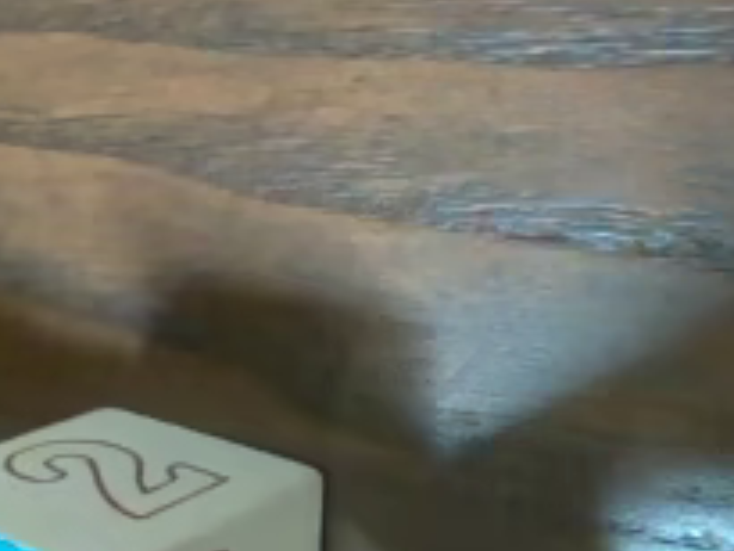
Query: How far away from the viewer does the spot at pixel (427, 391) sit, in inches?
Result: 4.1
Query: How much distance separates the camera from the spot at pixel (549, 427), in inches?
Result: 3.8
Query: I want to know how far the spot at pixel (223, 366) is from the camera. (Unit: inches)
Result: 4.5
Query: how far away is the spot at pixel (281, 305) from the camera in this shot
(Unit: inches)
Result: 4.3
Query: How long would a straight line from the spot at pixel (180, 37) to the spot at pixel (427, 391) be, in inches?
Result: 1.6
